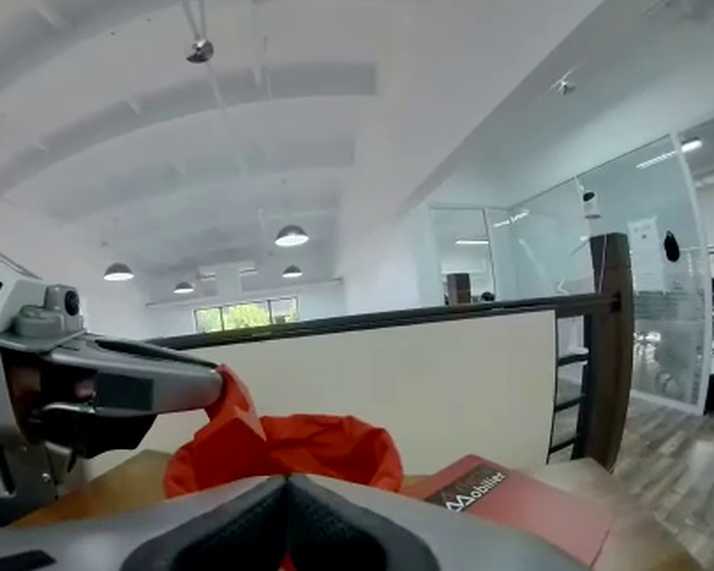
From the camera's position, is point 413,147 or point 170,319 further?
point 170,319

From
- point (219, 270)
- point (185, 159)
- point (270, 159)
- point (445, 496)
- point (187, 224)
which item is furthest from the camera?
point (219, 270)

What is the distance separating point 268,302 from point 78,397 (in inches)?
197.08

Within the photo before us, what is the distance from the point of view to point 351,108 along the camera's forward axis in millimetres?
3237

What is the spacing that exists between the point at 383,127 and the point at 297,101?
104.7cm

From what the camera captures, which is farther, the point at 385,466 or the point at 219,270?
the point at 219,270

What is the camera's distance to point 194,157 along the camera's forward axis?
3176 mm

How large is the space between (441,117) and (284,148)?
7.559 ft

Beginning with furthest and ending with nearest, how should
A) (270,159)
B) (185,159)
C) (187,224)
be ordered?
(187,224)
(270,159)
(185,159)

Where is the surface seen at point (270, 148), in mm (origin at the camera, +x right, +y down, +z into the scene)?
(-1108, -1949, 3505)

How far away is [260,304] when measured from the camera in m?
4.80

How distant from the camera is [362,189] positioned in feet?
13.62

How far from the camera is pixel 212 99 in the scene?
2.52 meters

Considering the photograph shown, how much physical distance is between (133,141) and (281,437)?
4.04 m

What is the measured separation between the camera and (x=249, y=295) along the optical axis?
479.3 cm

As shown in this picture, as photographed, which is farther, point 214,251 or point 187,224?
point 214,251

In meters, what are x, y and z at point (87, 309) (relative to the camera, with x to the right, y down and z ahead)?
(-4.835, 0.188, 3.308)

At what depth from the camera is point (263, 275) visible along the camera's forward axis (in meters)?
4.92

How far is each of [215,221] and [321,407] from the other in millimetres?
4881

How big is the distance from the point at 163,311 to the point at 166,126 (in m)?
3.44

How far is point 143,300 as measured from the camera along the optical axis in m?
4.27

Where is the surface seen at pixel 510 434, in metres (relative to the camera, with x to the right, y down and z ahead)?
(0.492, 0.422, 0.712)

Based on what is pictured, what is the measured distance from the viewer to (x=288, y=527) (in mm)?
76
